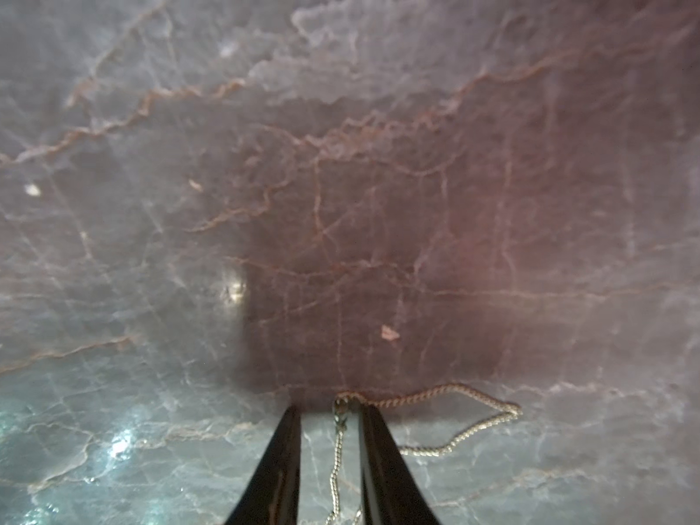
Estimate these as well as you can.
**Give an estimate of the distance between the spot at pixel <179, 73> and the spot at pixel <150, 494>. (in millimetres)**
132 mm

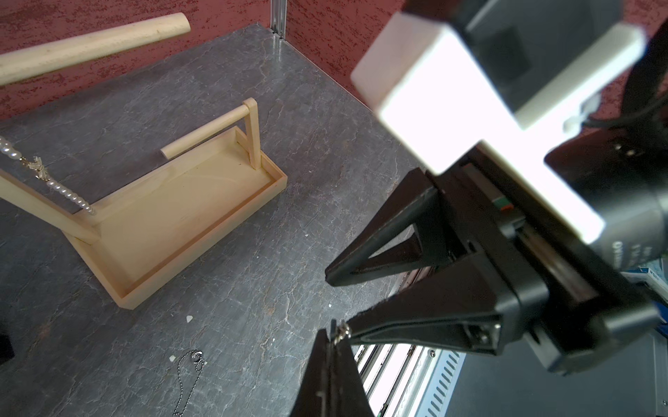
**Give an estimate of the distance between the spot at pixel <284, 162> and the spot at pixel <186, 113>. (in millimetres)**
231 mm

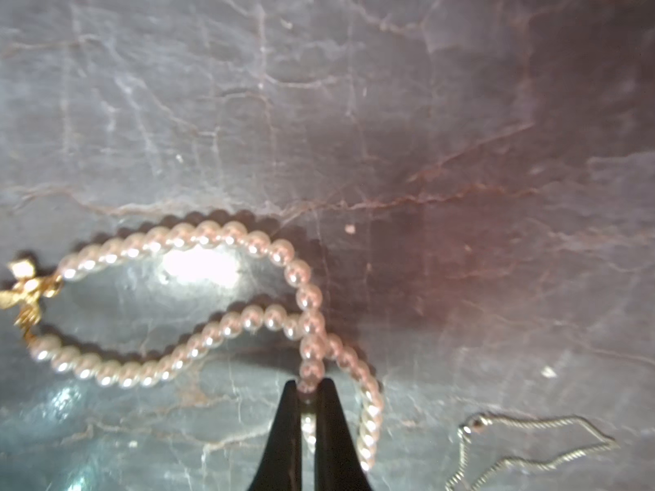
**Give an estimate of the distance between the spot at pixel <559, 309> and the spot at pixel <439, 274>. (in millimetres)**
45 mm

